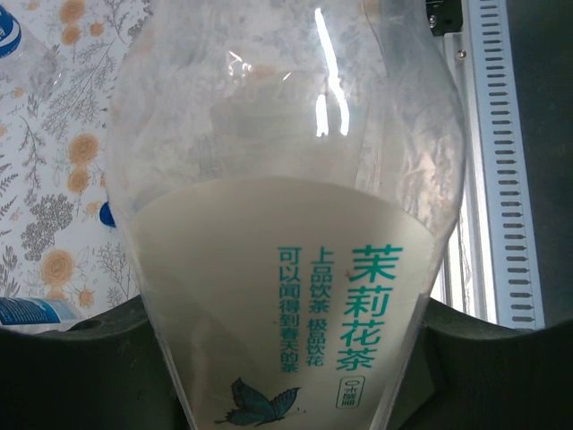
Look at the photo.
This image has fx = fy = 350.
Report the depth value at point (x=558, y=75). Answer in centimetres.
37.0

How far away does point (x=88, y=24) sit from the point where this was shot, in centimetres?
47.8

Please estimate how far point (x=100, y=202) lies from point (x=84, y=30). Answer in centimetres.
25.3

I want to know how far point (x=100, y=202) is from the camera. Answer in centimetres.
41.5

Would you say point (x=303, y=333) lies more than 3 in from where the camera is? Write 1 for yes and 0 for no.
0

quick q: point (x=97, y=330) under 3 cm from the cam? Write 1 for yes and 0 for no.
0

